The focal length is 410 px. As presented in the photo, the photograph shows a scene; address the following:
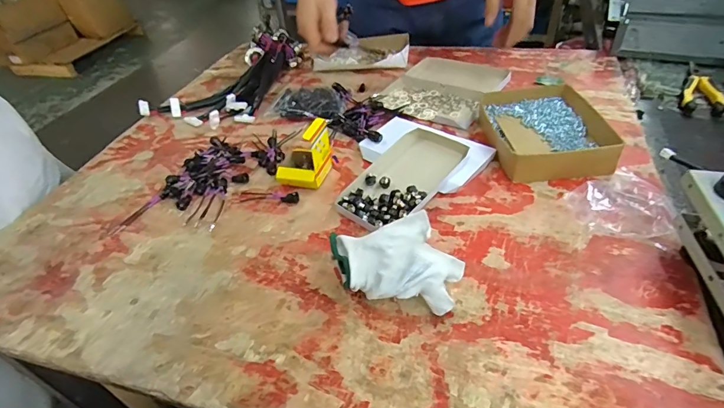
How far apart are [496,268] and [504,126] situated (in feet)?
0.816

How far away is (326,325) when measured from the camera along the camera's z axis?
39.9cm

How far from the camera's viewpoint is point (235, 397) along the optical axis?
353 mm

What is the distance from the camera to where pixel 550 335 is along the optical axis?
1.201ft

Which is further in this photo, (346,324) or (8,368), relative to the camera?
(8,368)

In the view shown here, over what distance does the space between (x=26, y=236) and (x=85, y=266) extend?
5.02 inches

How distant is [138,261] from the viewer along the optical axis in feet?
1.606

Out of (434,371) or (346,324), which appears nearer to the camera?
(434,371)

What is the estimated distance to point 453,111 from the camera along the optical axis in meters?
0.673

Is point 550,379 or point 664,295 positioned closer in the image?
point 550,379

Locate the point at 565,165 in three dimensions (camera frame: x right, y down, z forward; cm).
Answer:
(24.8, -4.6, 50.6)

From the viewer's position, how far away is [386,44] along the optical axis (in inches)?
34.46

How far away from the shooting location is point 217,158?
0.589 meters

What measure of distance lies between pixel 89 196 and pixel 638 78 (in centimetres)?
88.6

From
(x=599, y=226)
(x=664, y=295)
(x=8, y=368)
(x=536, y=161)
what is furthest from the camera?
(x=8, y=368)

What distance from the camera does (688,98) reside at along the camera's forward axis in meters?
0.621

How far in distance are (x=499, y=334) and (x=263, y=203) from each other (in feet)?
1.075

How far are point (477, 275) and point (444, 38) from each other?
0.733m

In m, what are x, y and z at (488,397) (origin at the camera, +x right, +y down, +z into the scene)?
(0.102, 0.155, 0.333)

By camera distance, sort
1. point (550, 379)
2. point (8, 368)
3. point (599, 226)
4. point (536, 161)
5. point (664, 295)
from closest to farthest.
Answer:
point (550, 379) → point (664, 295) → point (599, 226) → point (536, 161) → point (8, 368)

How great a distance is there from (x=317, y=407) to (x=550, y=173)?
38.0cm

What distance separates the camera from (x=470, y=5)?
92.9cm

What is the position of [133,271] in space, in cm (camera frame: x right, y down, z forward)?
(-26.3, 7.7, 47.8)
